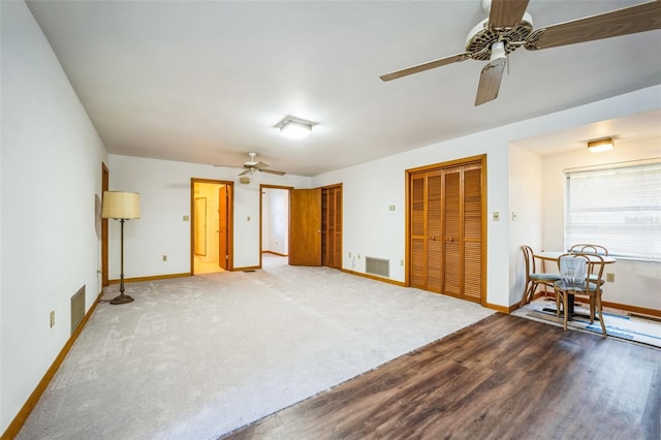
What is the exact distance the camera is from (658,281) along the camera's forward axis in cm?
343

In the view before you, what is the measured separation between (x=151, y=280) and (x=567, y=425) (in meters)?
5.97

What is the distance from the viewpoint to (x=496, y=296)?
11.9ft

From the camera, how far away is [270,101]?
9.18 ft

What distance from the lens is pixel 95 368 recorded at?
7.02ft

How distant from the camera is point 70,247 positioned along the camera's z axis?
8.20 feet

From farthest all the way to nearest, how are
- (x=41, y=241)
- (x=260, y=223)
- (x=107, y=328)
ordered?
(x=260, y=223), (x=107, y=328), (x=41, y=241)

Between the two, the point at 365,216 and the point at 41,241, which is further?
the point at 365,216

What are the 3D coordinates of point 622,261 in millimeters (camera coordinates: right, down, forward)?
(3893, 558, 3701)

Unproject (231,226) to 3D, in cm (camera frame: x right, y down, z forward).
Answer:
(-222, 15, 624)

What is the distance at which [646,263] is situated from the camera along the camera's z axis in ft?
11.6

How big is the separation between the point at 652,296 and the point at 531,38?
405 cm

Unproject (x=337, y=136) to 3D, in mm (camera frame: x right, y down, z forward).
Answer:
(96, -1190, 3971)

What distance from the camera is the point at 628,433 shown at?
1525 millimetres

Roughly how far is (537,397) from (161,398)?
2.45 metres

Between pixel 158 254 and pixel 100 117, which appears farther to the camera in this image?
pixel 158 254

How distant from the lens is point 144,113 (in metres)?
3.12

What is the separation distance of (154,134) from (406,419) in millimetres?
4361

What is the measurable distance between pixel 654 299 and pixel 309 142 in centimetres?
492

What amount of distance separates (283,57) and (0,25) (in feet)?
4.81

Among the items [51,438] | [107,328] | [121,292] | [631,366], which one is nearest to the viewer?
[51,438]

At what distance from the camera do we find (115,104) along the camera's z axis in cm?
290

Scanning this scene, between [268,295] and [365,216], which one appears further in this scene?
[365,216]
